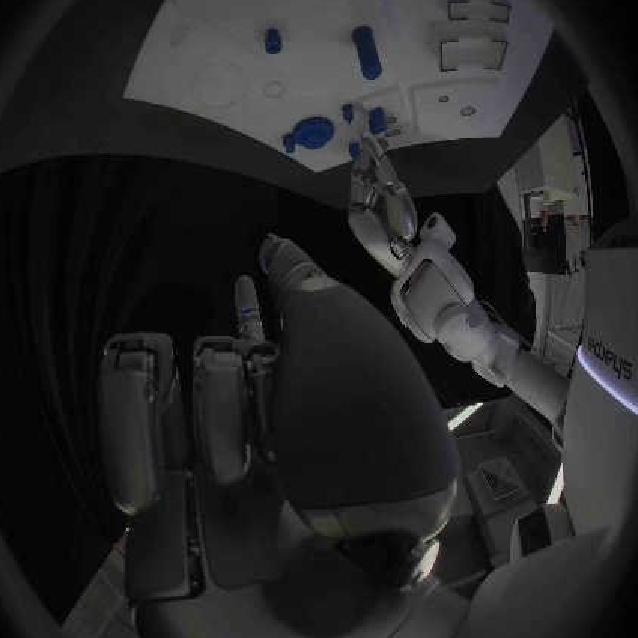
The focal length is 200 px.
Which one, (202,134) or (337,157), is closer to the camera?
(202,134)

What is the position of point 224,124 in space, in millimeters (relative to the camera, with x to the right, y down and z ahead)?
(-122, -213, 203)

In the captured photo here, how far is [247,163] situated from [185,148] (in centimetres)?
13.3

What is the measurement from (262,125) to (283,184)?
0.264 m

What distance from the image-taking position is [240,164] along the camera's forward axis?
332 mm

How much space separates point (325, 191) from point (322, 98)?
413 mm

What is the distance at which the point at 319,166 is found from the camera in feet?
1.328

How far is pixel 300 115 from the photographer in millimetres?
222

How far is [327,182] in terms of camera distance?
0.523 metres

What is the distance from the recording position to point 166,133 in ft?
0.567

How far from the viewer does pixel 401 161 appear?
1.294 feet

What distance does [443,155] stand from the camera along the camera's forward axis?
0.342 m

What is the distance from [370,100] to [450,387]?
1.332 metres

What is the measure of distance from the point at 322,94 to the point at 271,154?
0.540 ft

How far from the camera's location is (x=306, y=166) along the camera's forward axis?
402 millimetres

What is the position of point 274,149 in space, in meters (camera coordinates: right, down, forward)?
(-0.074, -0.243, 0.305)

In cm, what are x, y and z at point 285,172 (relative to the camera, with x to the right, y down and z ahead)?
(-7.3, -27.1, 41.2)

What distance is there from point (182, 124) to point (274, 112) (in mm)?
122

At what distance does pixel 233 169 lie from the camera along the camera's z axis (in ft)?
1.123

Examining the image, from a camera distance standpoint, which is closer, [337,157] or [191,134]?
[191,134]
